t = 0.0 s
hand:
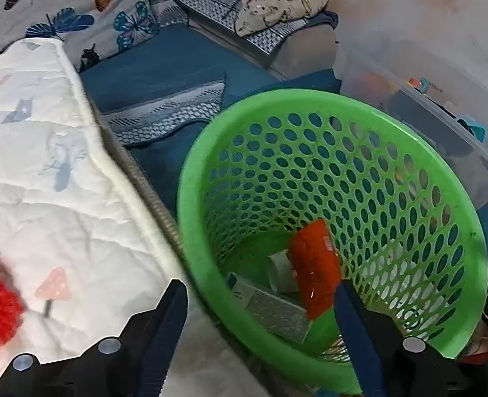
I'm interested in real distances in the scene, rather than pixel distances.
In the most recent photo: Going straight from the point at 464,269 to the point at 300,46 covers 30 inches.
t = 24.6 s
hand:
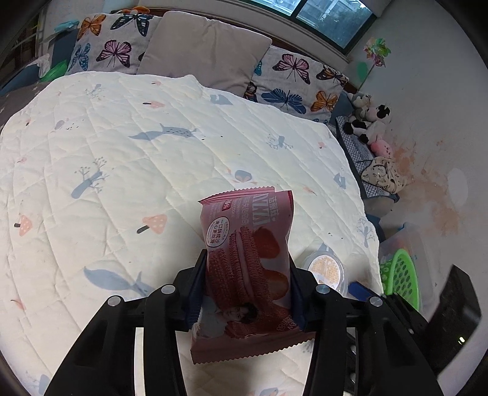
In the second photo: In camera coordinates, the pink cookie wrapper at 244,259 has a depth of 4 inches.
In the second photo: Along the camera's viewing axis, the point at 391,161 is 34 inches out.
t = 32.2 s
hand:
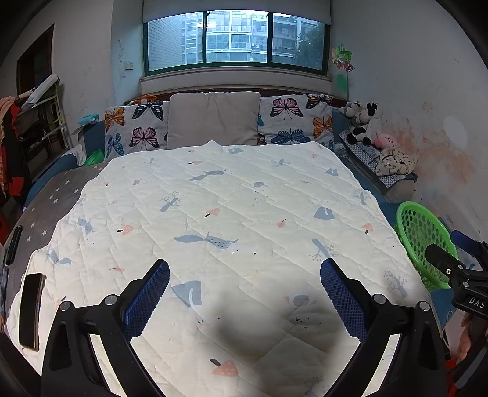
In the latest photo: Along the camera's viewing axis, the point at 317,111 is 42 inches out.
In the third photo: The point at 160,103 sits 39 inches from the camera.
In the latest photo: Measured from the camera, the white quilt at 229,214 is 13 inches away.
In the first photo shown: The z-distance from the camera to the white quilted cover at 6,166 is 8 inches.
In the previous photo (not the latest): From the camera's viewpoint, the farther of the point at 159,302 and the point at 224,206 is the point at 224,206.
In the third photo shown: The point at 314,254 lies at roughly 11 inches from the camera.
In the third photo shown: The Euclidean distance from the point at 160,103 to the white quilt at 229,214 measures 42 inches.
